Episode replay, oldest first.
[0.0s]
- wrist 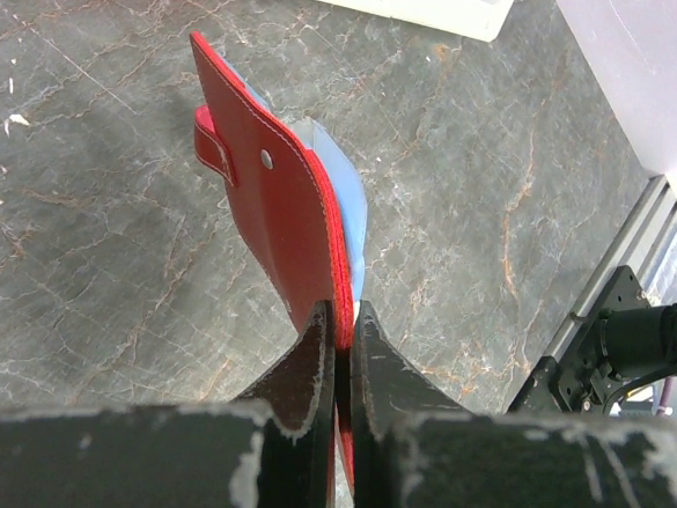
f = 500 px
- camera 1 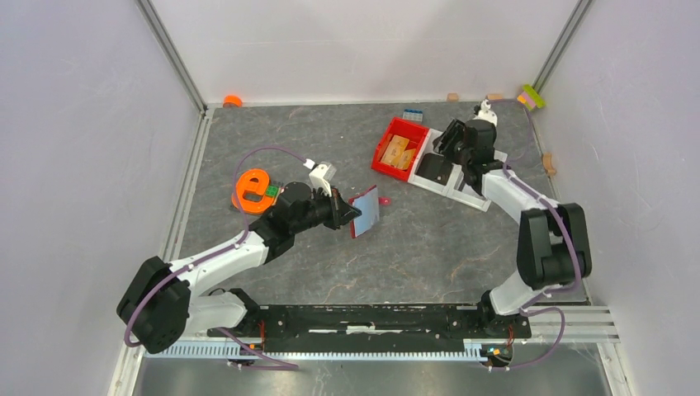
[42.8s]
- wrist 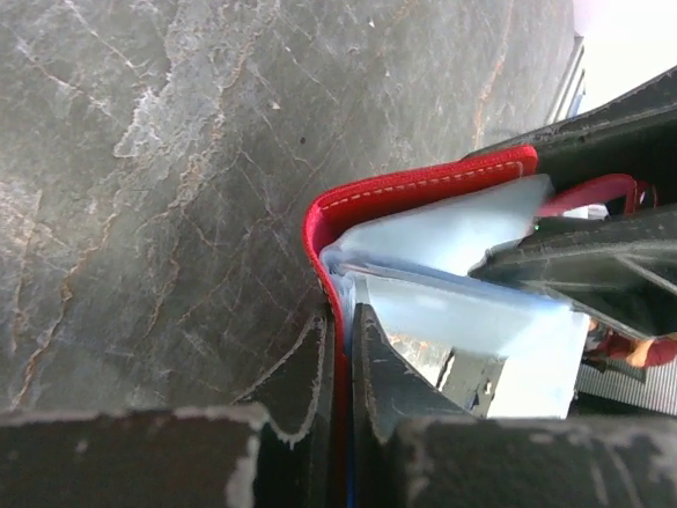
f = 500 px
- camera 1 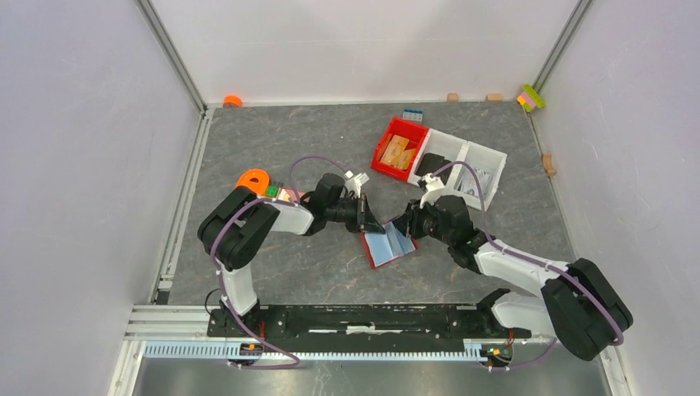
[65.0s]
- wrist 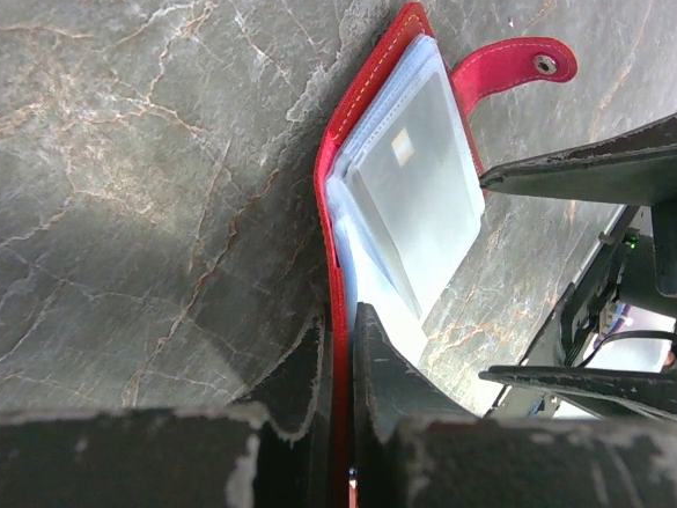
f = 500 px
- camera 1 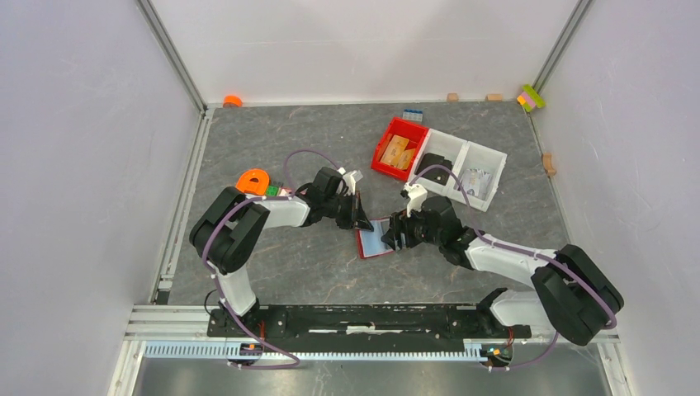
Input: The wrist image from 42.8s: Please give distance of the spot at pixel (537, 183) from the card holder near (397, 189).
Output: Roughly 4.2 centimeters
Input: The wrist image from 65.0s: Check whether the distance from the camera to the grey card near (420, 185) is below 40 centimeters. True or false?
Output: True
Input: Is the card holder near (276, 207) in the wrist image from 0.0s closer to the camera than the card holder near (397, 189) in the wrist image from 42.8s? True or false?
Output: False
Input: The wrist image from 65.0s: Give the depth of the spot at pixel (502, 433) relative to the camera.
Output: Roughly 3.2 centimeters
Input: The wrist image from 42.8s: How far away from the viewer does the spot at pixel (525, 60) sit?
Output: Roughly 40.3 centimeters
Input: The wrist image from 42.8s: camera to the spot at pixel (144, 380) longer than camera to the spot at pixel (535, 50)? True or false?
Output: False
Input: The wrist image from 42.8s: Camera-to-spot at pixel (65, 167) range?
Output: Roughly 11.6 centimeters
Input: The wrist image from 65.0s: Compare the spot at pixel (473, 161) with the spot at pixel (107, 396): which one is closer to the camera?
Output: The spot at pixel (107, 396)
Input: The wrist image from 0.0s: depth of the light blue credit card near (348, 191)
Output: Roughly 14.1 centimeters
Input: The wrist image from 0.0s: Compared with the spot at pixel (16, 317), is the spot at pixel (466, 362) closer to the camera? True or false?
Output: False
